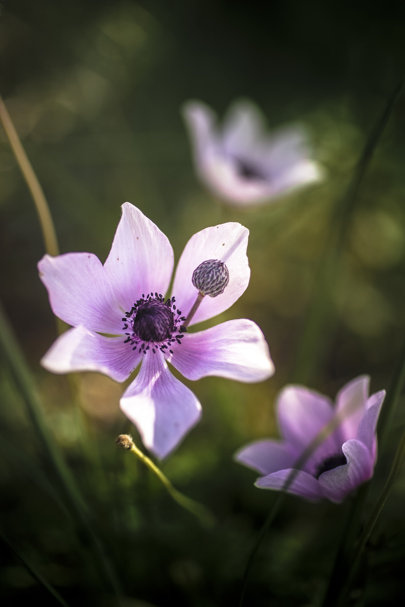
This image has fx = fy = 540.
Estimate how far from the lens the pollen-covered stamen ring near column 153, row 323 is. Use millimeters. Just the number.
105
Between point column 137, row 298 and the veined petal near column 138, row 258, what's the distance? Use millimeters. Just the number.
11
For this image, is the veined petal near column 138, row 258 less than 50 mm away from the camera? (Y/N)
N.
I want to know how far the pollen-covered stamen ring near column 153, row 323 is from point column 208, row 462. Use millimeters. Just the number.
69
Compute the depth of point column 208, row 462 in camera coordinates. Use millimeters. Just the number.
159
